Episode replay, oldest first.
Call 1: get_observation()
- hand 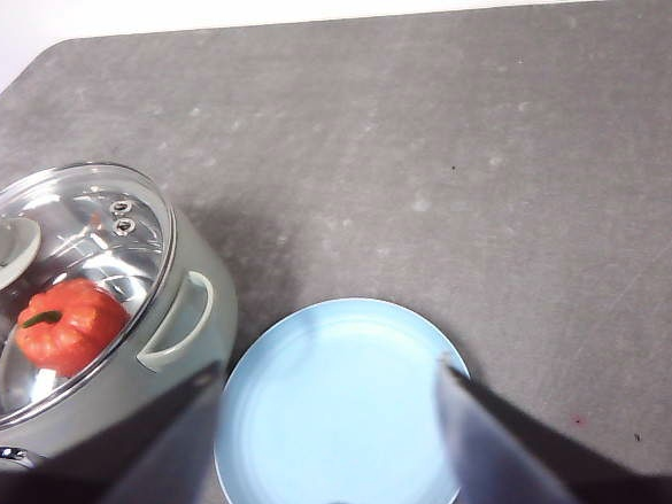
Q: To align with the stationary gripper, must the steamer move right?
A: yes
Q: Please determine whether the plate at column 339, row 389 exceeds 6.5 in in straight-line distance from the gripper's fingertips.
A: yes
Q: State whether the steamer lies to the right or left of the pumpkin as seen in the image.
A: right
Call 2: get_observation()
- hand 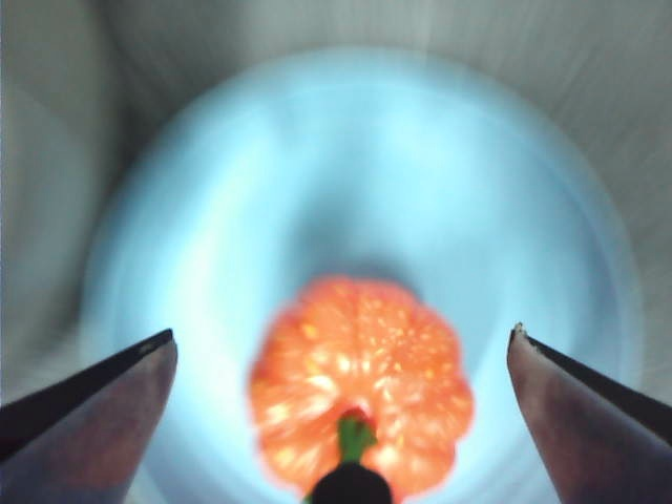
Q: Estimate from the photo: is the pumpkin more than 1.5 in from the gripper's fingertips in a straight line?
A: no
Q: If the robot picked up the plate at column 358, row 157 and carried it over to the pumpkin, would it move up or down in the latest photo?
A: down
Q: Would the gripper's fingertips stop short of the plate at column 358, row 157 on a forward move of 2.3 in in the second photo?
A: yes
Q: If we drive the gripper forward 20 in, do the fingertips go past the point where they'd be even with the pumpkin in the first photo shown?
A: yes
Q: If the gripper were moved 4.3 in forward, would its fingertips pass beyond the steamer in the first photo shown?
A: no
